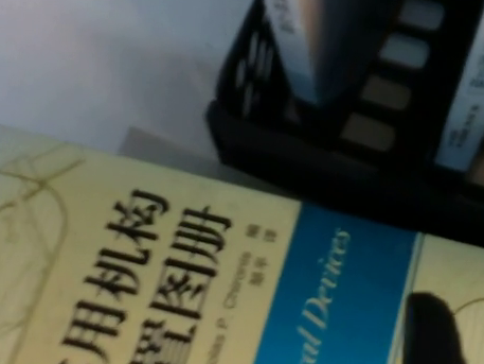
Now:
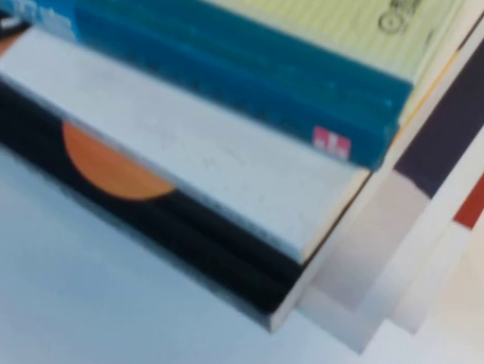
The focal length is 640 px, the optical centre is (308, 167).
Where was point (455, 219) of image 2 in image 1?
out of view
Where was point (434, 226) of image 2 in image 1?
out of view
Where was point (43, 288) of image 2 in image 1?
out of view
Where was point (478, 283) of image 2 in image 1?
out of view
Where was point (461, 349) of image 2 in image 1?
out of view
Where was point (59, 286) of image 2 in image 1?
out of view
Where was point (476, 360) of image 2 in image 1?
out of view
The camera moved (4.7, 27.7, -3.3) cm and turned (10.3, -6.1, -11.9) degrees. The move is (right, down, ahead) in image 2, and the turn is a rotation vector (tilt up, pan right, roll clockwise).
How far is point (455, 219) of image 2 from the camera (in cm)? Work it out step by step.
In image 1: out of view, so can't triangulate
Depth ≈ 19.4 cm
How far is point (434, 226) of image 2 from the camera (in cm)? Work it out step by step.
In image 1: out of view, so can't triangulate
Depth ≈ 19.1 cm
